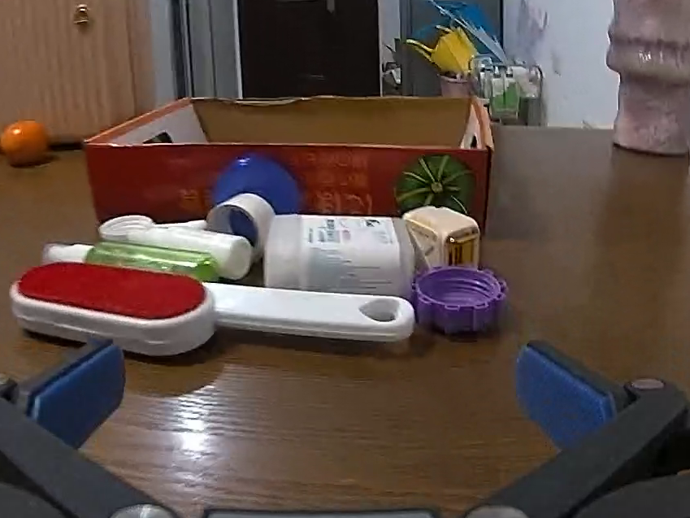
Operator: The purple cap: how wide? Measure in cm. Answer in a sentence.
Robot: The physical width of the purple cap comes out to 5.0 centimeters.
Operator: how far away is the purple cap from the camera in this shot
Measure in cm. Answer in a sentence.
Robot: From where the picture was taken, the purple cap is about 31.6 centimeters away.
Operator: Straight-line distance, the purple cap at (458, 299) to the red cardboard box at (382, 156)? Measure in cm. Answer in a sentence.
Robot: A straight line from the purple cap at (458, 299) to the red cardboard box at (382, 156) would be 14.3 centimeters long.
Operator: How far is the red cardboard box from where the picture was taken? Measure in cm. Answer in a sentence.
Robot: From the lens, the red cardboard box is about 42.8 centimeters away.
